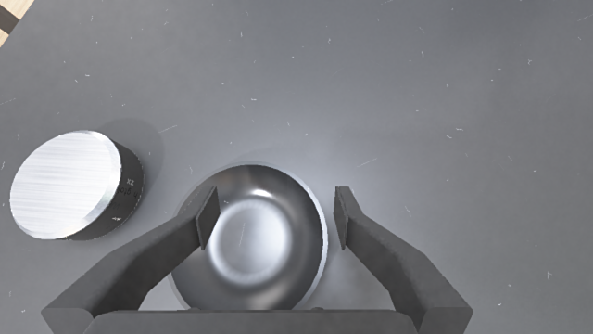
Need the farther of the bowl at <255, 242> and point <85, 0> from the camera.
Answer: point <85, 0>
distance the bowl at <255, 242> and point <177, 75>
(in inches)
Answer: 7.3 in
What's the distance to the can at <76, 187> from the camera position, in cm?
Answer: 18.1 cm
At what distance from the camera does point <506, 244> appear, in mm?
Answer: 179 mm
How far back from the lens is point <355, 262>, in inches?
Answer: 7.2 in
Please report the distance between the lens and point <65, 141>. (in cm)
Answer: 19.4 cm
